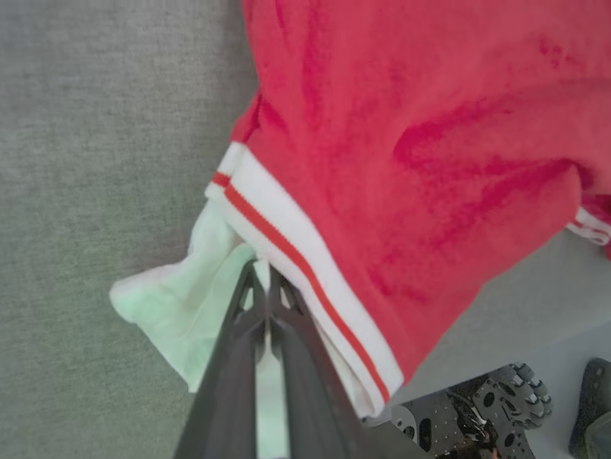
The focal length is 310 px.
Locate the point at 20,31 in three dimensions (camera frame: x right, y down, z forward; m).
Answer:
(-0.092, -0.065, 0.086)

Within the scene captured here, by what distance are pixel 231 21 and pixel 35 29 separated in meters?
0.067

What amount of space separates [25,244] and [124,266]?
3.4cm

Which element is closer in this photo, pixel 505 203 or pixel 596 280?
pixel 505 203

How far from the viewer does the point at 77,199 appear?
103 millimetres

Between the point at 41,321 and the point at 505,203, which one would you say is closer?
the point at 41,321

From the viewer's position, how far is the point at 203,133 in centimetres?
12.0

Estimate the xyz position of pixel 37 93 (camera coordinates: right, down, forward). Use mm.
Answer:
(-90, -46, 92)

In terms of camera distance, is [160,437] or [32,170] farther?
[160,437]

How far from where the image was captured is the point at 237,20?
0.116m

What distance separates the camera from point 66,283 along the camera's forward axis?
10.5 centimetres

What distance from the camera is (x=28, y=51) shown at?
88mm

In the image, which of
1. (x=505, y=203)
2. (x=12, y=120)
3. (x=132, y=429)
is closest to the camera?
(x=12, y=120)

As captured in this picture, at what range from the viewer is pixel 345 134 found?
0.394 ft

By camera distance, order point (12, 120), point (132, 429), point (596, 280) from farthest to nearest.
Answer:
point (596, 280) > point (132, 429) > point (12, 120)

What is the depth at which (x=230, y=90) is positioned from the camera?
0.395 ft

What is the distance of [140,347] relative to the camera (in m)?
0.122

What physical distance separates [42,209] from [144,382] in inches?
3.19

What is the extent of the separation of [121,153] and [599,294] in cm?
29.9

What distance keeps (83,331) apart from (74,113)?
0.266 feet

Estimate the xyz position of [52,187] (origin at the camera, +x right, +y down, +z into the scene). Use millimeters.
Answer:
(-89, -15, 98)

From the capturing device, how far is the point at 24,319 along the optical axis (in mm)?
101

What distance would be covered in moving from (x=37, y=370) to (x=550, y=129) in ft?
0.816
